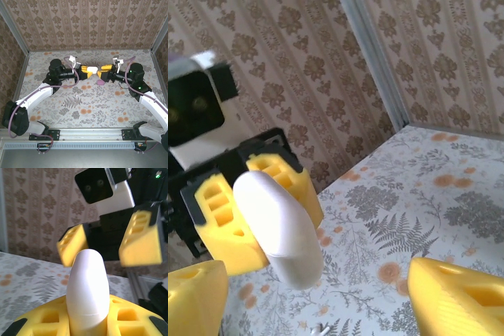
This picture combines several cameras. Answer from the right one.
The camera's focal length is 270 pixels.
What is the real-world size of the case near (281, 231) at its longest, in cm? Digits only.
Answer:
5.8
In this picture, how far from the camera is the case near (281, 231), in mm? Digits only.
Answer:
106
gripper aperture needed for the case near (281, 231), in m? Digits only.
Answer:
0.023
